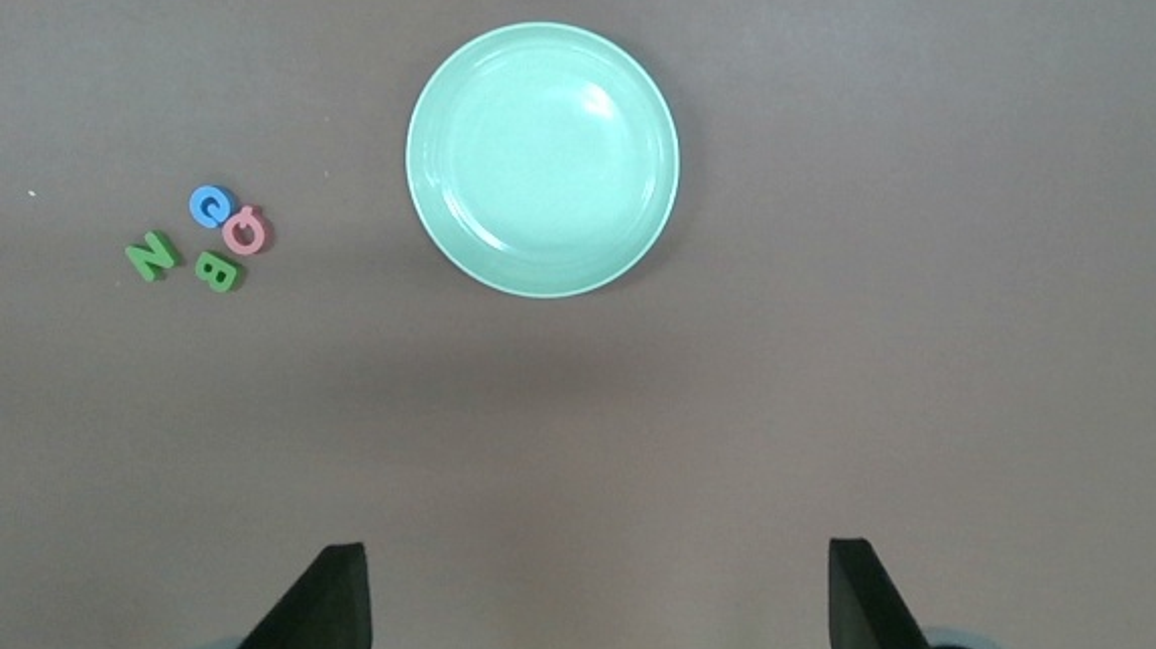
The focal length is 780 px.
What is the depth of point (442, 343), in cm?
62.2
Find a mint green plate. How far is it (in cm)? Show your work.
Position in the image: (545, 166)
Edge pixels: (445, 62), (639, 256)
Apparent size = sqrt((639 - 445)**2 + (256 - 62)**2) = 274 px
Actual size ~ 19.8 cm
Depth = focal length * actual size / apparent size = 780 * 19.8 / 274 = 56.4 cm
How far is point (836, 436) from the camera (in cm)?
62.2
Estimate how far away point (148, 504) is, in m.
0.66
